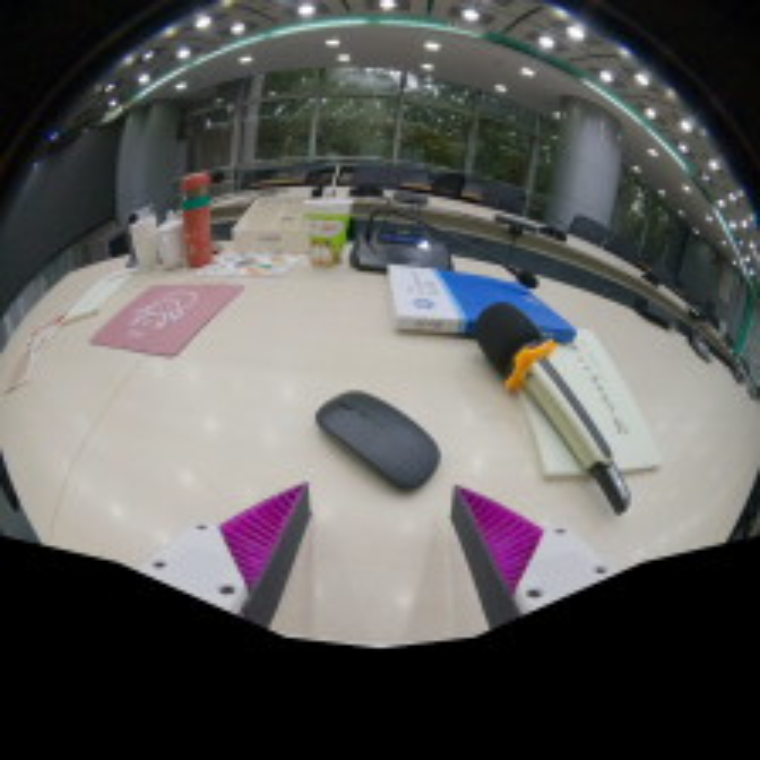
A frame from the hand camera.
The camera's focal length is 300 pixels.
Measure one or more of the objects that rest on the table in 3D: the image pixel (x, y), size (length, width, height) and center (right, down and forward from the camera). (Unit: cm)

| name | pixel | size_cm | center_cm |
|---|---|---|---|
| black computer mouse | [368, 425] | [10.2, 4.9, 2.6] | [-0.2, 4.9, 23.9] |

